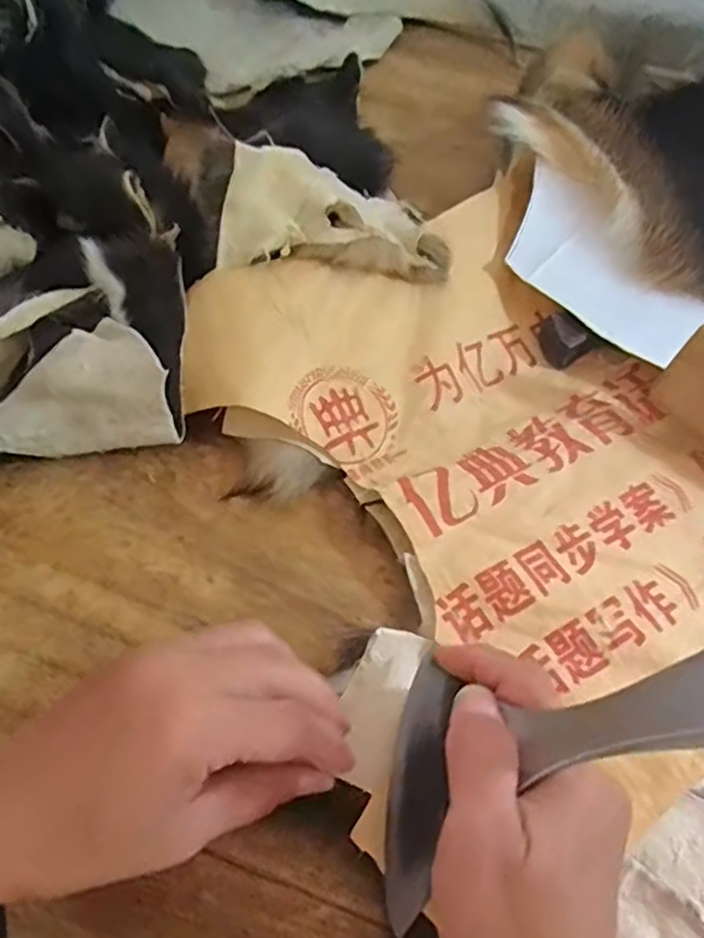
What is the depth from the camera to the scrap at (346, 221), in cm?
36.3
